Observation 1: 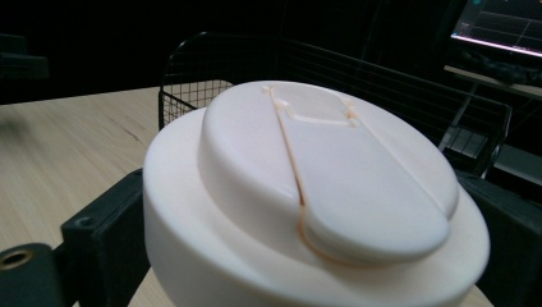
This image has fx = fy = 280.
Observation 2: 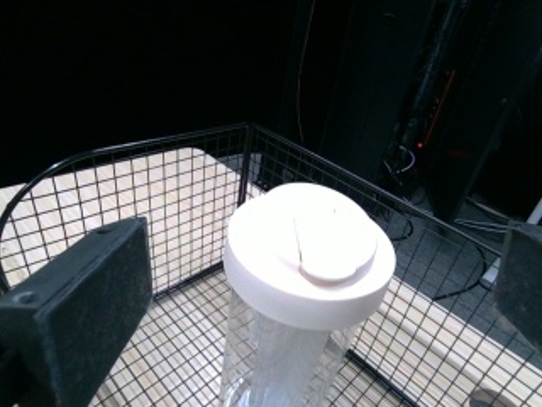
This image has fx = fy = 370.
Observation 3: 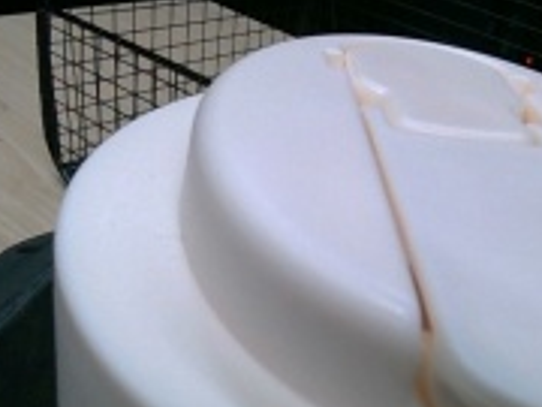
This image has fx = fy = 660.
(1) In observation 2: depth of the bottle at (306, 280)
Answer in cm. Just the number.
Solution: 15.4
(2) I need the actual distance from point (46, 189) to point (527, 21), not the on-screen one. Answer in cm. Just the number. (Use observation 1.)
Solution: 200.4
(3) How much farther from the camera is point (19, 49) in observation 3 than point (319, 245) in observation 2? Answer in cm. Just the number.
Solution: 38.4
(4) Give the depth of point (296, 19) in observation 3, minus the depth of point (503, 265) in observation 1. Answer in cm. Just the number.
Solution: 171.7
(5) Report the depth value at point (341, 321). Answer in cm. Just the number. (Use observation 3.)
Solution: 5.2
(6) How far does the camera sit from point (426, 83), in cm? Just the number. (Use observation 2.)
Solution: 152.7
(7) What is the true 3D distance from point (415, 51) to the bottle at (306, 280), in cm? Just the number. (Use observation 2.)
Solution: 141.8
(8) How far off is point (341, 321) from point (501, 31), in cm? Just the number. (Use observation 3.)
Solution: 186.7
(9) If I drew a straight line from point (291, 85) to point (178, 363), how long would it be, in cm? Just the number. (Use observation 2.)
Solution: 138.0
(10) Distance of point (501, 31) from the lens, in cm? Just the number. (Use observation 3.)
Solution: 174.1
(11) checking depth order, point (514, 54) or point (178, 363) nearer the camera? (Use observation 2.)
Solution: point (178, 363)
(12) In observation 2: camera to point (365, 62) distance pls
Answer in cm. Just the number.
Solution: 146.7
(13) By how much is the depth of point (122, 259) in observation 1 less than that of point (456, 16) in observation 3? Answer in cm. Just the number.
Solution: 159.6
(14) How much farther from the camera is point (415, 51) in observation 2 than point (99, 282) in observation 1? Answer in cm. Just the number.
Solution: 127.2
